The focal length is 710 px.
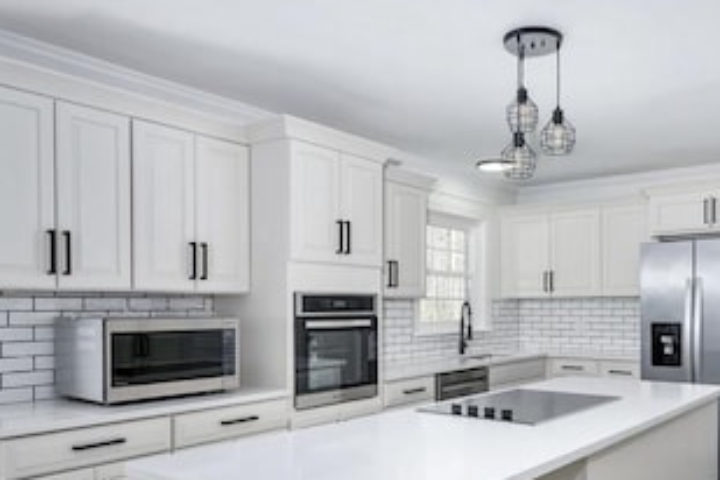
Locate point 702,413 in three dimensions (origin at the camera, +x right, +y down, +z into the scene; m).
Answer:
(1.64, 0.83, 3.12)

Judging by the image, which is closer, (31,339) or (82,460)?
(82,460)

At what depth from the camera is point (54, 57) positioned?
11.3 ft

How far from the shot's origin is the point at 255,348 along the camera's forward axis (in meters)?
3.83

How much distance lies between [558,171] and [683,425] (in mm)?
3266

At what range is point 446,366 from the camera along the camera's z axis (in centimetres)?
484

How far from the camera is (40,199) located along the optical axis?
310 cm

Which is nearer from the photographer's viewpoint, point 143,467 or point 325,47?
point 143,467

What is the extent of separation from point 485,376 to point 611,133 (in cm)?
195

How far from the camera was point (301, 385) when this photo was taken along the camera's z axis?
12.1 ft

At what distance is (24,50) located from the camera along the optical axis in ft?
11.0

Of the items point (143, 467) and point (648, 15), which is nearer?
point (143, 467)

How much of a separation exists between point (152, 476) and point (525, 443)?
1.03 m

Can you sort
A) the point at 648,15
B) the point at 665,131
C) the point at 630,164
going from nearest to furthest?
the point at 648,15
the point at 665,131
the point at 630,164

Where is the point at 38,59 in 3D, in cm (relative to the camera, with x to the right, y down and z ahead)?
(-137, -77, 341)

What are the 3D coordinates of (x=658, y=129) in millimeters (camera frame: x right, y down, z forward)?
(1904, -701, 4325)

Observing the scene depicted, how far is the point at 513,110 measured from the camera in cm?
276

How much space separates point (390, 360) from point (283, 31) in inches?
113

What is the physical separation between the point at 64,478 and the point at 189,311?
4.07ft

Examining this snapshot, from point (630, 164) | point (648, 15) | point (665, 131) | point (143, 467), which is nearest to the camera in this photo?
point (143, 467)

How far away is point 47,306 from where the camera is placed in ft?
11.2

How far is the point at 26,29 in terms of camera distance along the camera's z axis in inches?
128

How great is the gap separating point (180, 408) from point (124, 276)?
0.66 metres
